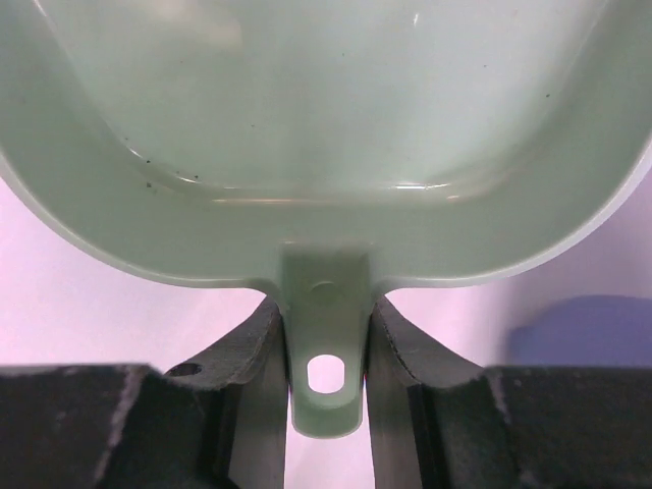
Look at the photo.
Operator: Would you say pixel column 626, row 361 lies more than 80 centimeters from where the camera is?
Robot: no
Operator: Straight-line distance, pixel column 54, row 95 to pixel column 16, row 295? Answer in cm. Reply in plain English.
Robot: The vector from pixel column 54, row 95 to pixel column 16, row 295 has a length of 31.7 centimeters.
Operator: How far does pixel column 349, row 111 lie from the point of view of this shot? Answer in cm. Reply in plain English.
Robot: From the viewpoint of this photo, pixel column 349, row 111 is 10.1 centimeters away.
Operator: What's the camera depth reading for pixel column 16, row 295? Answer in cm. Reply in plain English.
Robot: Pixel column 16, row 295 has a depth from the camera of 33.4 centimeters.
